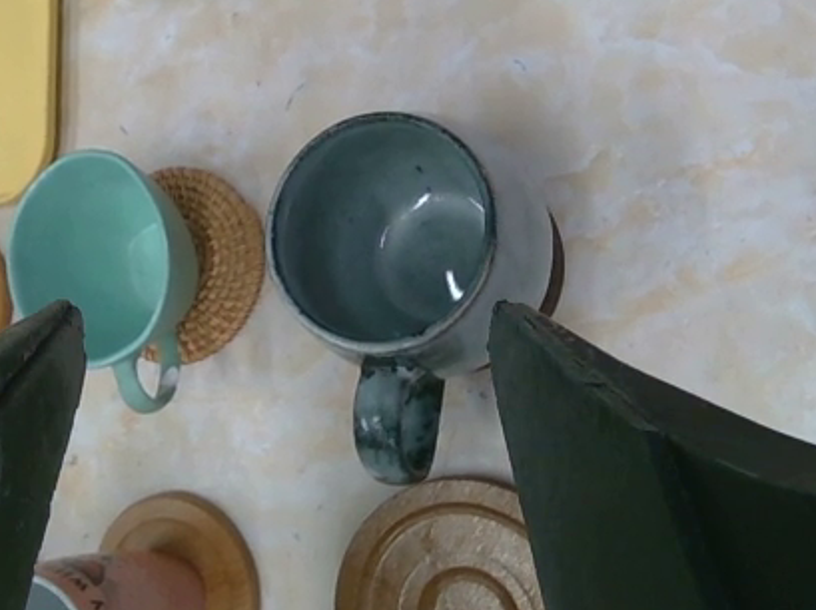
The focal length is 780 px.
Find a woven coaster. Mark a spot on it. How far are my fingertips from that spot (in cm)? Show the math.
Where the fingertips would meet: at (289, 314), depth: about 14.9 cm
Woven coaster: at (226, 232), depth: about 38.0 cm
Forward = object depth - fingertip depth = 38.0 - 14.9 = 23.1 cm
Right of the fingertips: about -3.6 cm
Down from the fingertips: about -0.8 cm
Total distance = sqrt(forward^2 + right^2 + down^2) = sqrt(23.1^2 + (-3.6)^2 + (-0.8)^2) = 23.4 cm
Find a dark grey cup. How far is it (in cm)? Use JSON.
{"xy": [382, 212], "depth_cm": 33.4}
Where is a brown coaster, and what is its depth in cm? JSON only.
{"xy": [178, 525], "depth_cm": 36.2}
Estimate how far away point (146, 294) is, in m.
0.39
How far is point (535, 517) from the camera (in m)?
0.12
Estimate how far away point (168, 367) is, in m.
0.35
